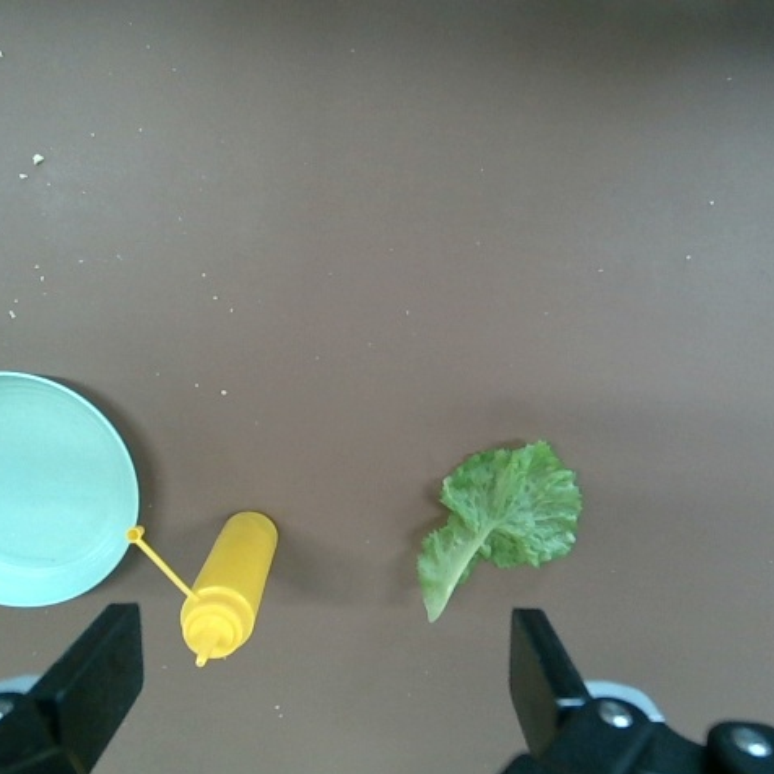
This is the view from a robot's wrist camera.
Side of the gripper the yellow squeeze bottle is on (as seen in the image): left
Since the yellow squeeze bottle won't move, the lettuce leaf must go to the left in the image to meet it.
